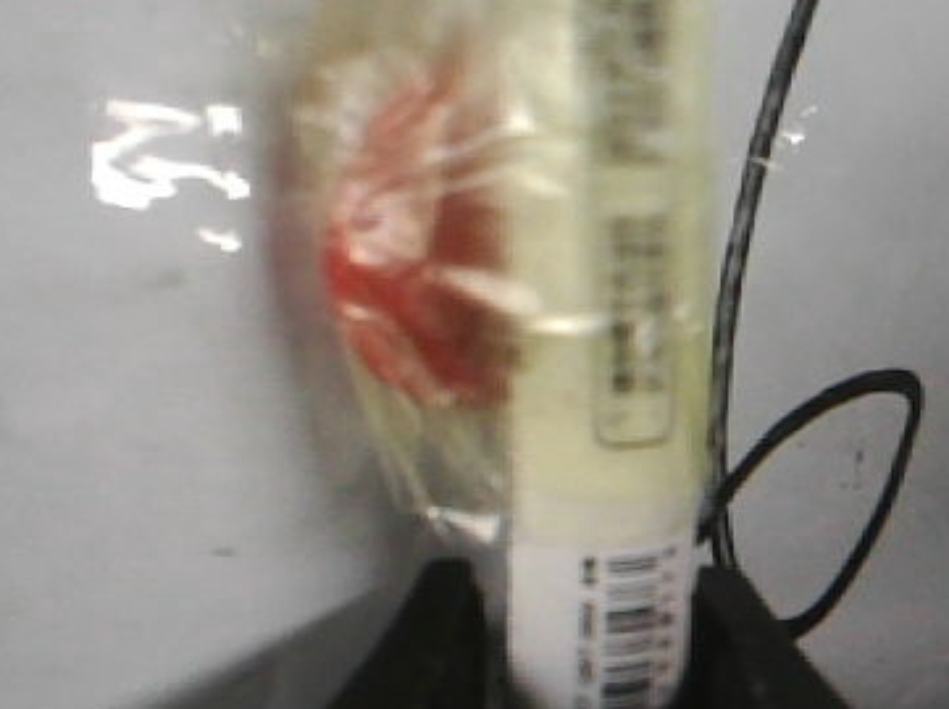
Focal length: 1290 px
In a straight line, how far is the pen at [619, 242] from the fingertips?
The gap is 4.2 cm.
